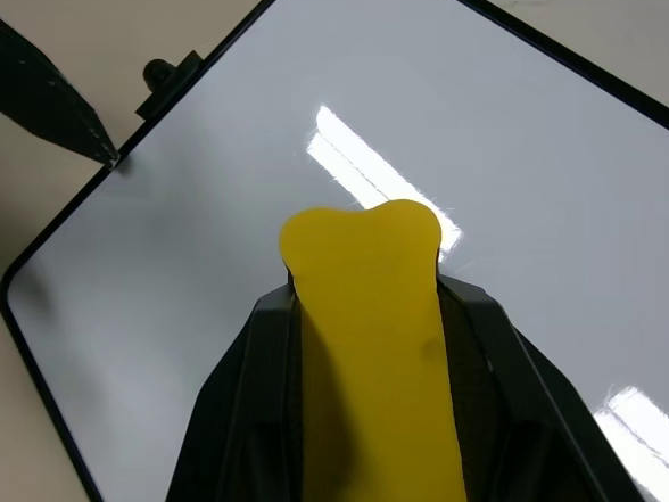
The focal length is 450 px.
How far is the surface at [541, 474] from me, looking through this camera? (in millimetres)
Roughly 64 mm.
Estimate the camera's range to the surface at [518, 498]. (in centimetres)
The depth is 6.6 cm.
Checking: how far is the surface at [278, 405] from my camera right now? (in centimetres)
Maybe 6.3 cm.
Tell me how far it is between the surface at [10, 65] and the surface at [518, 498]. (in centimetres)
Best guess: 17.6 cm.
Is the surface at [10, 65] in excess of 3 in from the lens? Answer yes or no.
yes
